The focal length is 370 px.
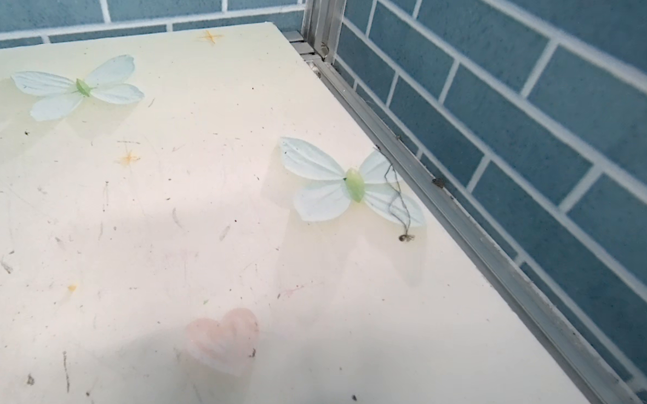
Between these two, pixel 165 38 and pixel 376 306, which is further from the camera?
pixel 165 38

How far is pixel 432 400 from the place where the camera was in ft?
0.590

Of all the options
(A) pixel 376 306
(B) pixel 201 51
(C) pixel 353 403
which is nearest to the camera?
(C) pixel 353 403

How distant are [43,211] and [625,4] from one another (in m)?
0.339

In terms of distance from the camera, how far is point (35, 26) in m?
0.329

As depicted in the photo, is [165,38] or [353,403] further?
[165,38]

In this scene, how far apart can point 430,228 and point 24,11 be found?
1.323 ft

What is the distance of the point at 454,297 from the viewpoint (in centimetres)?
22.3

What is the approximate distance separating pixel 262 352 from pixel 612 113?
0.747 feet

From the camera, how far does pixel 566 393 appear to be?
19.8 cm

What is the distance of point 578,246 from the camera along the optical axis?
27.2 centimetres

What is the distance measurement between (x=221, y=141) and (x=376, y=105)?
0.696 feet

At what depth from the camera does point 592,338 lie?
0.275 meters

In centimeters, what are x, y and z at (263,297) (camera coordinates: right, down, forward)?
(-3.3, 4.9, 19.6)

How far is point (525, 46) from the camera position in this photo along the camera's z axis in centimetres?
27.9

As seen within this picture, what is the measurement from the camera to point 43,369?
145mm

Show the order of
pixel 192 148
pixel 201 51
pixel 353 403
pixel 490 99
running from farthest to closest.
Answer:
pixel 201 51 > pixel 490 99 > pixel 192 148 > pixel 353 403

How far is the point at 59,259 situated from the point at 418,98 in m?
0.324

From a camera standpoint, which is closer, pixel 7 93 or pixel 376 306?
pixel 376 306

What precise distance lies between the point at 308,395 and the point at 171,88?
0.867ft

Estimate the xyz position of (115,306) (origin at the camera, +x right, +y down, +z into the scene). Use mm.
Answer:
(-107, 51, 173)

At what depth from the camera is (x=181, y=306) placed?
0.182 meters

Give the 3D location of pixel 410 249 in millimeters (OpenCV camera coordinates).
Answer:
(51, 29, 242)
